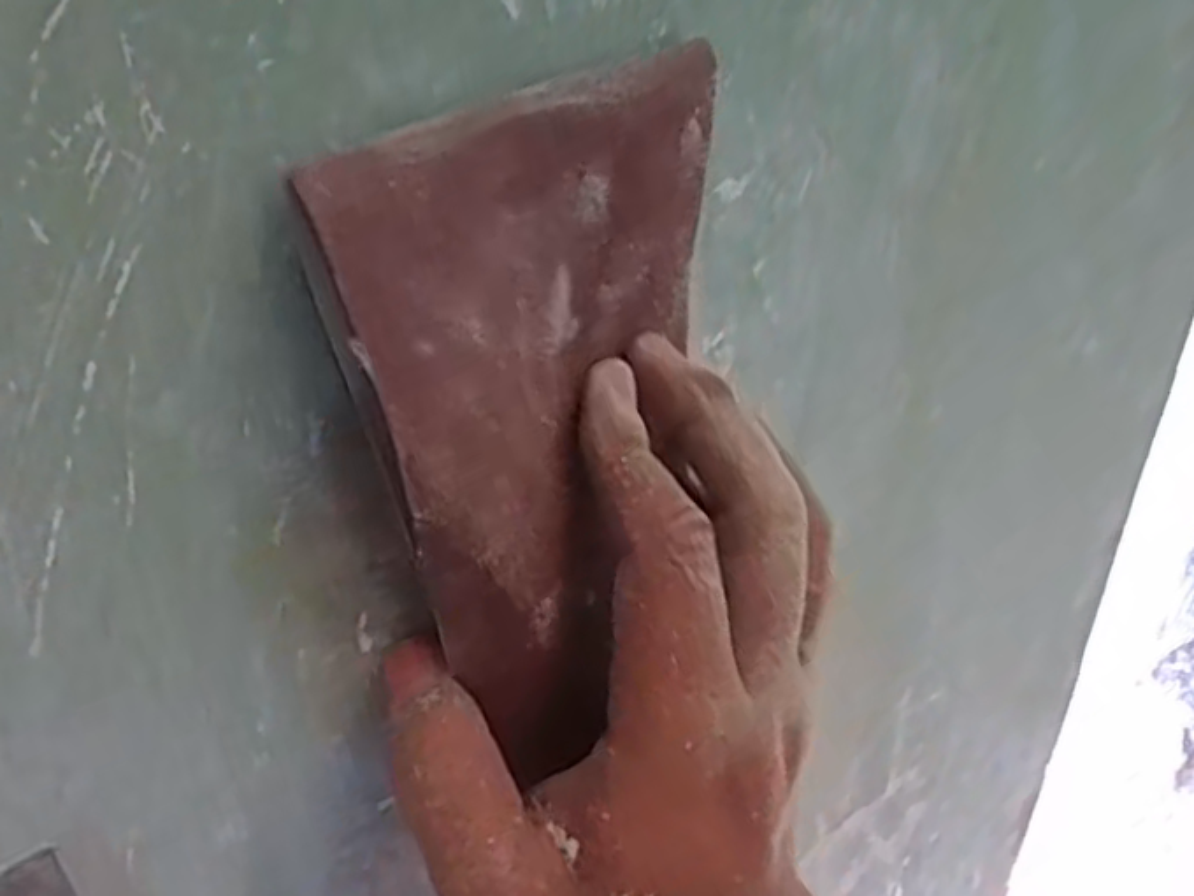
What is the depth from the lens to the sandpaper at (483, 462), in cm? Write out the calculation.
Opposite edges: (526, 89), (526, 789)
Actual size across the view ≈ 15.4 cm
Size in the image = 789 - 89 = 700 px
Focal length ≈ 1030 px
Distance from the camera = focal length * actual size / size in the image = 1030 * 15.4 / 700 = 22.7 cm
